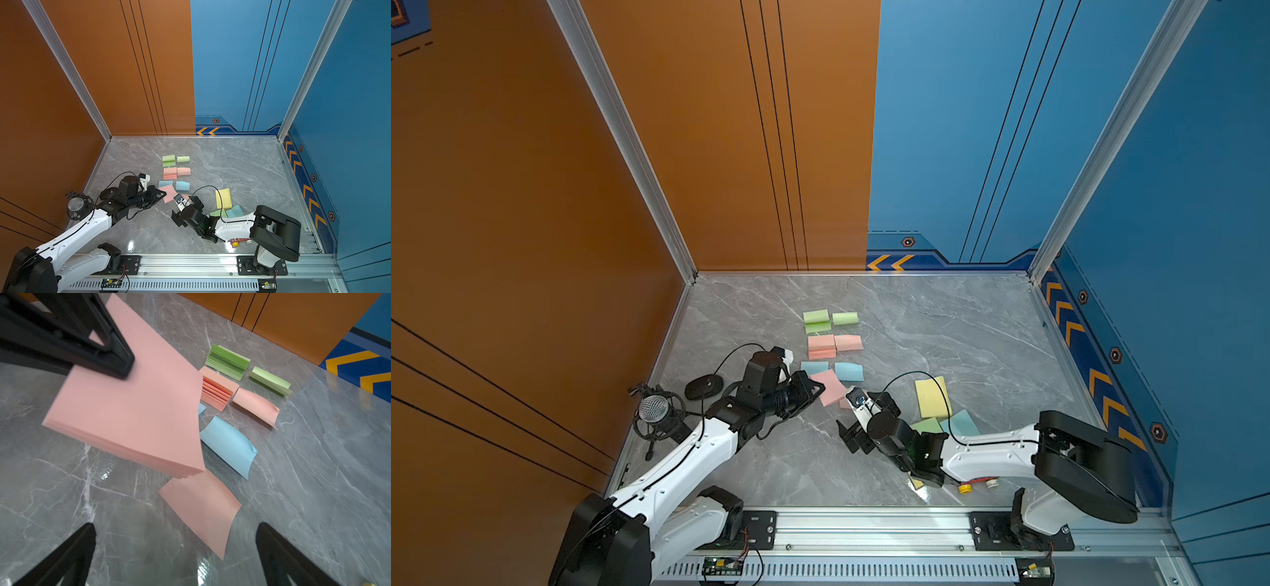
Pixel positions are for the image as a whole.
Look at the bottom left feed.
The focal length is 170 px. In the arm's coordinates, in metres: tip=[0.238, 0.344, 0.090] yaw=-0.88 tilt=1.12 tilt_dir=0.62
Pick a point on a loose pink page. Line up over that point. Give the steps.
Loose pink page: pixel (200, 510)
Where the gripper would land: (166, 546)
Offset right in the picture ≈ 0.035 m
Offset up in the picture ≈ 0.032 m
Picture right, in the arm's axes = (cos(yaw), sin(yaw)) = (cos(-0.88), sin(-0.88)) = (0.637, -0.771)
Picture up, in the arm's axes = (-sin(yaw), cos(yaw)) = (0.771, 0.637)
Move = offset right × picture right + offset up × picture up = 0.035 × (0.637, -0.771) + 0.032 × (0.771, 0.637) = (0.047, -0.007) m
Target = tip + move = (0.238, 0.344) + (0.047, -0.007) = (0.285, 0.337) m
Length of the move = √(0.047² + (-0.007)²) = 0.048 m
Lined up to begin with (within 0.02 m)? 0.048 ≥ 0.02, so no
